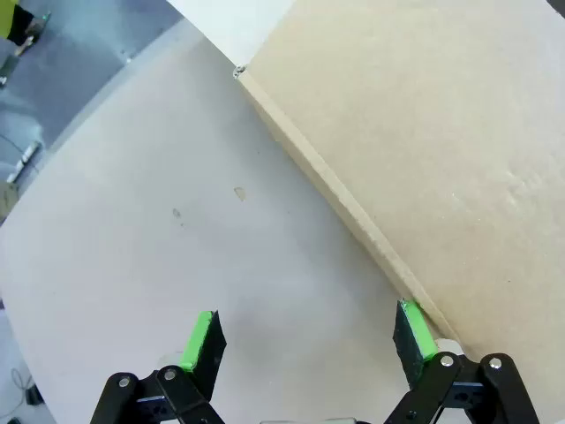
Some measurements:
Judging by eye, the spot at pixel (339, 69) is 12.8 centimetres from the camera.
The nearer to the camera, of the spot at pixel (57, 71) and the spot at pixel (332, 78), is the spot at pixel (332, 78).
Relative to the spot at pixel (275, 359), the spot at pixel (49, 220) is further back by 6.9 centimetres.
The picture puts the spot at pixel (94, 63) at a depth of 146.9 centimetres.
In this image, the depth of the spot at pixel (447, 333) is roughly 12.4 centimetres.
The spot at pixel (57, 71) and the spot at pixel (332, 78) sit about 221.1 centimetres from each other.
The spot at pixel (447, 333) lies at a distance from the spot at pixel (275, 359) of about 15.1 centimetres.
